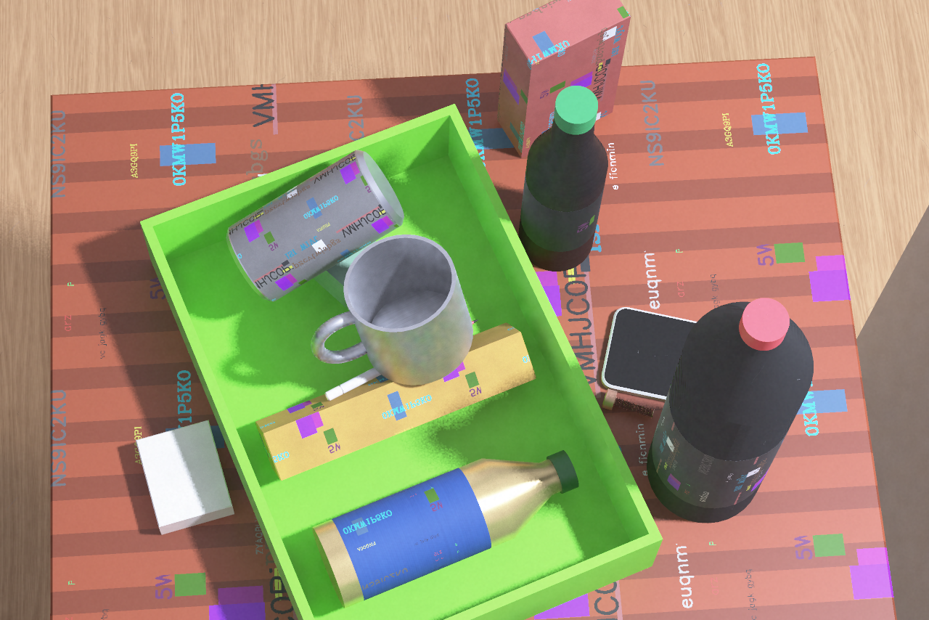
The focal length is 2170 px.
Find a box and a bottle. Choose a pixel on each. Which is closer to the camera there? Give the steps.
Box: at (391, 405), depth ~ 162.5 cm
Bottle: at (729, 409), depth ~ 142.6 cm
Depths: 142.6 < 162.5
Answer: bottle
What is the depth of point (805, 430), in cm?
167.7
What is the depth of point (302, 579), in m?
1.621
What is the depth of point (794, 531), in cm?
164.7
